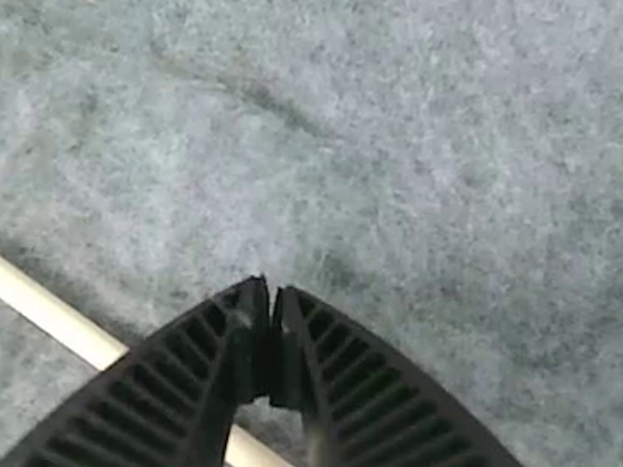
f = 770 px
- depth at the spot at (90, 260): 143 mm
- depth at the spot at (78, 45): 145 mm
- depth at the spot at (57, 88): 145 mm
- depth at the spot at (550, 64): 139 mm
